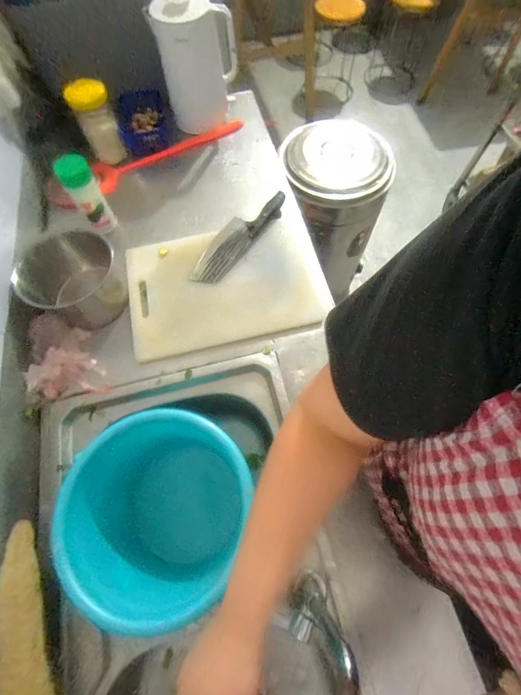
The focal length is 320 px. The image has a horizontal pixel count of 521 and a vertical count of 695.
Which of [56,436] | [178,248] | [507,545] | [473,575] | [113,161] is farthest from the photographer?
[113,161]

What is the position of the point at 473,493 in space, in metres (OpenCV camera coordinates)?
(0.117, 0.080, 0.177)

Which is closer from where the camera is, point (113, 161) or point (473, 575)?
point (473, 575)

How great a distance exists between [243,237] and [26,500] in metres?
0.632

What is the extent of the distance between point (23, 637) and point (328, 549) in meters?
0.421

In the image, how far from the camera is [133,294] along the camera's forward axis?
2.269ft

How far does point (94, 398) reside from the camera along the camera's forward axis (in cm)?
60.5

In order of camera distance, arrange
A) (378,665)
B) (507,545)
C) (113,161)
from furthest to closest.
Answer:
(113,161)
(378,665)
(507,545)

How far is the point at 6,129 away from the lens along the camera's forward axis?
27.77 inches

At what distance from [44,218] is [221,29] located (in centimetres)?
60.0

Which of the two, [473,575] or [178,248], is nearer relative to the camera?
[473,575]

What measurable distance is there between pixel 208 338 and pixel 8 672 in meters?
0.524

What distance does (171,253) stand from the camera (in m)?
0.720

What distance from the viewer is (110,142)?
799 millimetres

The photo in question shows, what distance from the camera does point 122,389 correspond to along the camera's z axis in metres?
0.608

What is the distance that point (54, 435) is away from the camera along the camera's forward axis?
1.912 ft

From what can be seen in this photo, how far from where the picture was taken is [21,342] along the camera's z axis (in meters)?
0.586

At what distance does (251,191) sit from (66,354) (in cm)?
57.7

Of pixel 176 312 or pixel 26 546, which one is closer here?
pixel 26 546

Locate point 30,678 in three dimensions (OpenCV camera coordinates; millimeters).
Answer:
(-285, 411, 401)

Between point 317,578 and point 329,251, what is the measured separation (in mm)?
1013

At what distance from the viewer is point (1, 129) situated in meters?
0.697

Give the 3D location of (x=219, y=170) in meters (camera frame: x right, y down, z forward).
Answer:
(-0.105, -0.454, 0.830)
